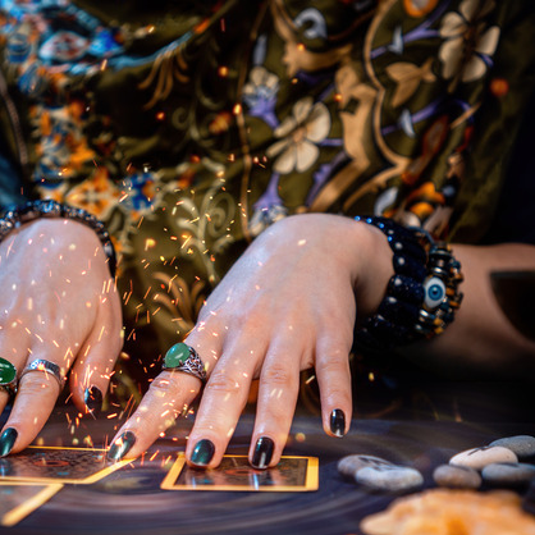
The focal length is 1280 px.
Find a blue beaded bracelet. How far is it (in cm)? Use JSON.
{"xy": [412, 289], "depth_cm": 65.8}
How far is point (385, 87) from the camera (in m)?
0.761
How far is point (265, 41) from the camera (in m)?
0.799
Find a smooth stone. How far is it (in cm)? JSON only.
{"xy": [389, 478], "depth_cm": 47.8}
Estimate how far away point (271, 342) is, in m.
0.581
